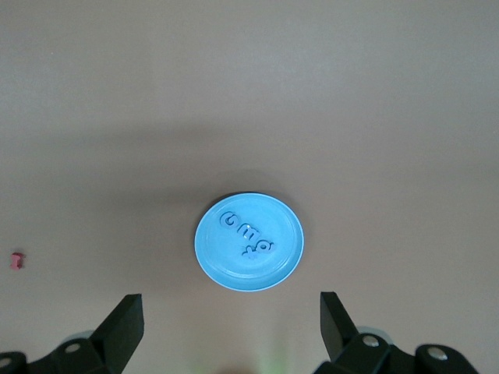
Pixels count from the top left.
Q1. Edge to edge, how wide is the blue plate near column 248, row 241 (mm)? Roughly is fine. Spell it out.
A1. one hundred ninety-seven millimetres

